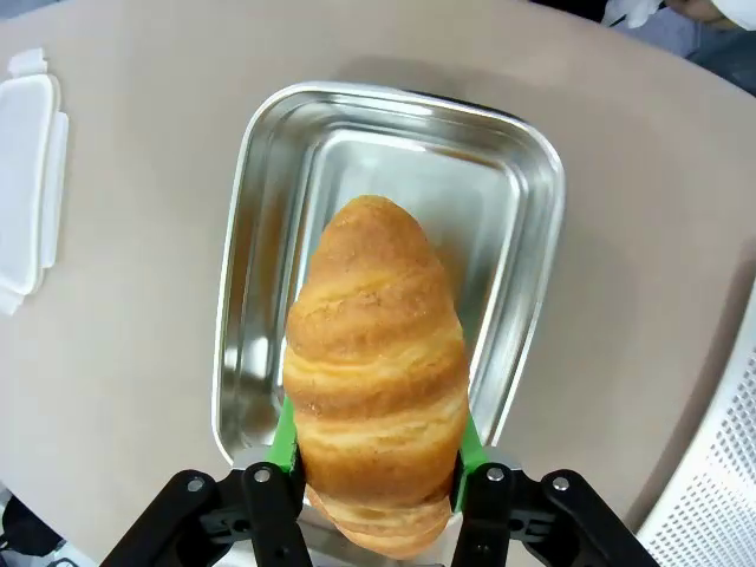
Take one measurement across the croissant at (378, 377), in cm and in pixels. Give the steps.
Actual size ≈ 5.0 cm
Edges: (284, 377), (468, 377)
Size in pixels = 468 − 284 = 184 px
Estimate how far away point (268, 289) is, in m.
0.199
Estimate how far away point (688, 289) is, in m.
0.180
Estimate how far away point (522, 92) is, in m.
0.178
